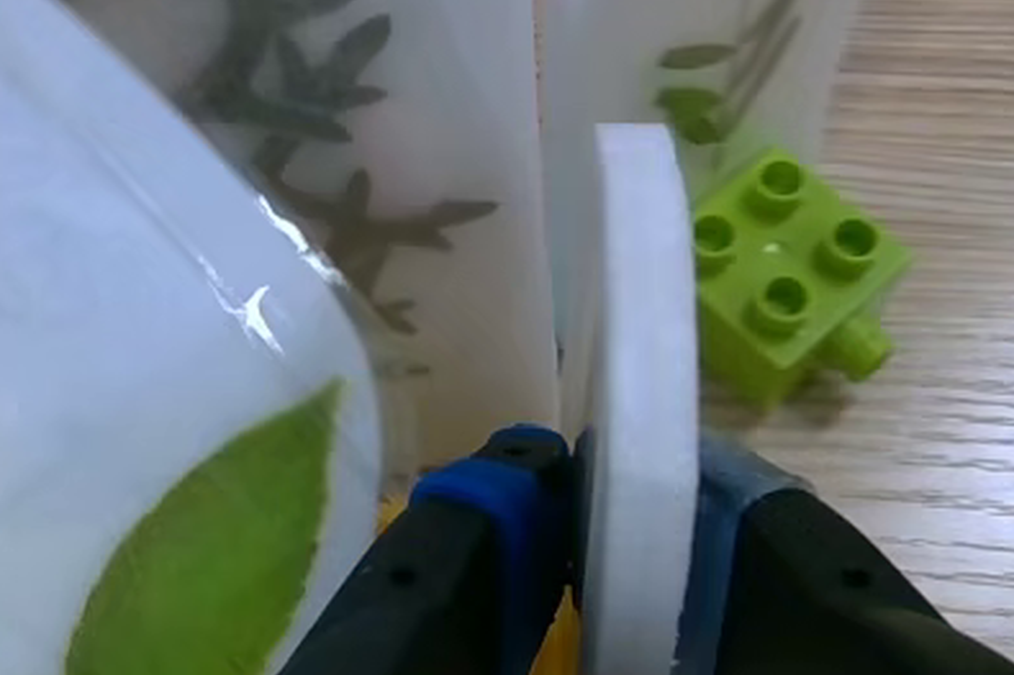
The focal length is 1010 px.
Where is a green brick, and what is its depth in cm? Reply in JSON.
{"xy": [799, 268], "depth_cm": 16.0}
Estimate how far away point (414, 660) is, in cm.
9.9
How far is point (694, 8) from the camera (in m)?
0.120
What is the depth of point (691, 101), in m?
0.137
